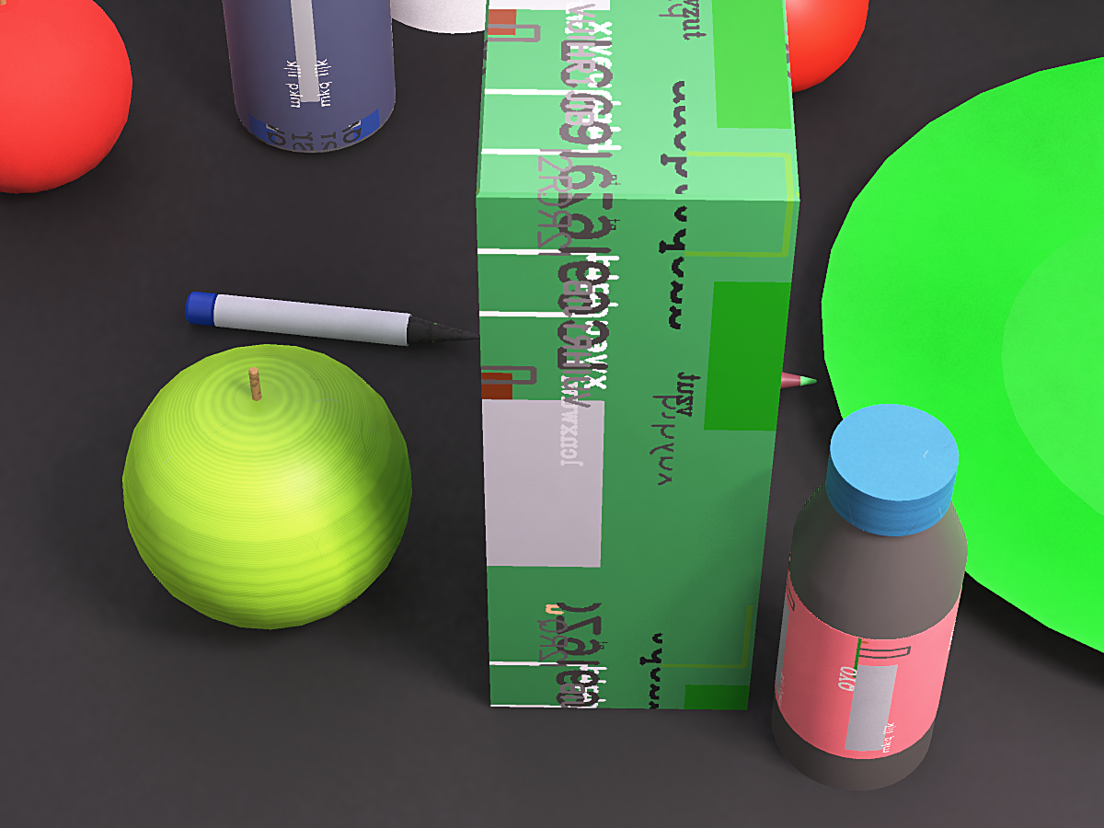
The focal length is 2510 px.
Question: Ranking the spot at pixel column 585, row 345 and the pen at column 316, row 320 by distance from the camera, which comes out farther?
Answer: Looks like the pen at column 316, row 320.

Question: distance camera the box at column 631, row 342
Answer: 565 millimetres.

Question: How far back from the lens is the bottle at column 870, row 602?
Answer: The camera is 596 millimetres from the bottle at column 870, row 602.

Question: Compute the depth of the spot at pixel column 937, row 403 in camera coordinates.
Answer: It's 730 millimetres away.

